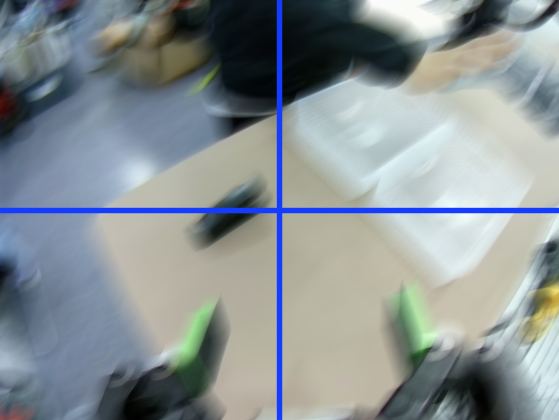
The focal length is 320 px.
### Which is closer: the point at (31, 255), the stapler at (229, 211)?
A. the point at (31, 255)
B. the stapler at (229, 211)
B

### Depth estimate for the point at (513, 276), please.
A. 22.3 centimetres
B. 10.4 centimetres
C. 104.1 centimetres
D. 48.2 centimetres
D

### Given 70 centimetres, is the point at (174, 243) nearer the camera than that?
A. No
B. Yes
B

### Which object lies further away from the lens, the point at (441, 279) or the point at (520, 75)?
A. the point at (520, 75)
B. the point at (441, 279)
A

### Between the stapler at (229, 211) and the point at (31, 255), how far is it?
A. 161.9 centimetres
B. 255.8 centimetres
A

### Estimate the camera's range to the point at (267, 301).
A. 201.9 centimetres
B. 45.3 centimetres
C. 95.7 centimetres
B

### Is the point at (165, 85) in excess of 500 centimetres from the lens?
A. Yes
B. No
B

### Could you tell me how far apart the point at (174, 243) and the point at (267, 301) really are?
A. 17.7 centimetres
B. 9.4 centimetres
A

